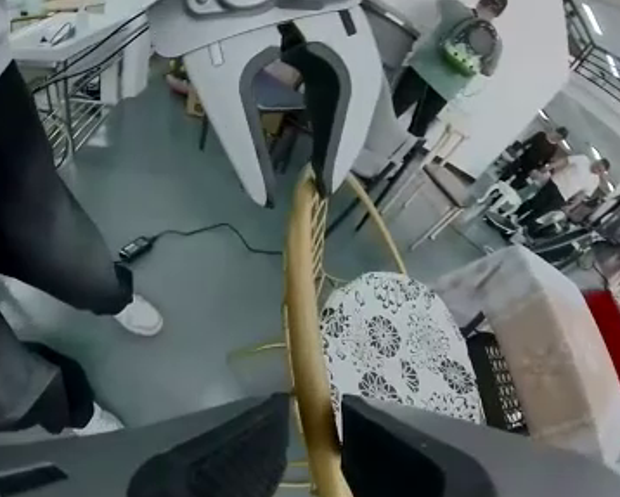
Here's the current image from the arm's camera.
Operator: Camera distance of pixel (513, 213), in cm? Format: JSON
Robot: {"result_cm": 284}
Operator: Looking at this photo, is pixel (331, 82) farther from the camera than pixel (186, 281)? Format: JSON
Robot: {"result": false}
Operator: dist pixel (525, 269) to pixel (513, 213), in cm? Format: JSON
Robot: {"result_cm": 308}
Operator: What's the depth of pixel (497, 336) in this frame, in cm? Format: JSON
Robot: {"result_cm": 61}
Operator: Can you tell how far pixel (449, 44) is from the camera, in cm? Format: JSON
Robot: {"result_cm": 147}
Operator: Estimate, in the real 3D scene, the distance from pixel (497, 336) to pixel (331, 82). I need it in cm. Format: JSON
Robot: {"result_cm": 78}
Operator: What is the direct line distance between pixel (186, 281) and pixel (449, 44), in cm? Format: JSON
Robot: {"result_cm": 219}
